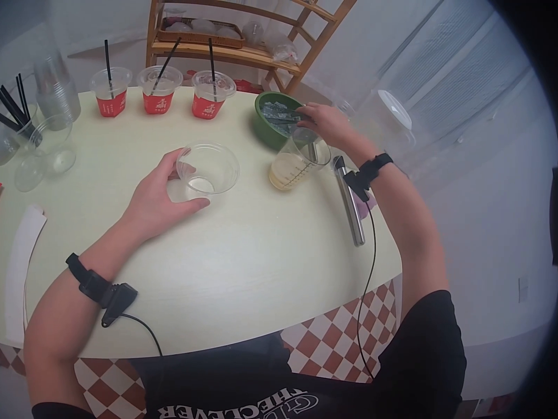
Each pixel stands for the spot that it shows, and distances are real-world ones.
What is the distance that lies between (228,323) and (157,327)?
0.386 feet

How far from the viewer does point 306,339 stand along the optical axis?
107.1 centimetres

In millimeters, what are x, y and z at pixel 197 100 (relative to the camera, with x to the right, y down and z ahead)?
(-166, -240, 399)

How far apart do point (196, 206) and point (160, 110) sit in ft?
0.849

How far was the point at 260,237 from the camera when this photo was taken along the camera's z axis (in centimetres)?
39.8

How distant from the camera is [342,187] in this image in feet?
1.808

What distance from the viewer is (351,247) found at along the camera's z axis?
49.7cm

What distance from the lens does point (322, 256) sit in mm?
449

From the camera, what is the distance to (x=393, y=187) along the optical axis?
0.343m

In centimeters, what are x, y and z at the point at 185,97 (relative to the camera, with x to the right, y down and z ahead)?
(-21.1, -27.3, 42.5)

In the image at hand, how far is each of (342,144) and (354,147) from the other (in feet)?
0.085

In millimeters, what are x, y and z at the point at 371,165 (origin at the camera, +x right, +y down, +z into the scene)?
(180, -84, 378)

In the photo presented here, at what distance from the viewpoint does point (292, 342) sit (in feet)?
3.372

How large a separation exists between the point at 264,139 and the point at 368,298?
53.25 inches

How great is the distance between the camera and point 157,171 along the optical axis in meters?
0.277

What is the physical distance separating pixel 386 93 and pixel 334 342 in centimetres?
130.4

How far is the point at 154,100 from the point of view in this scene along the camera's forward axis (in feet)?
1.143

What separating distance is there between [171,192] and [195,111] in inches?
8.11
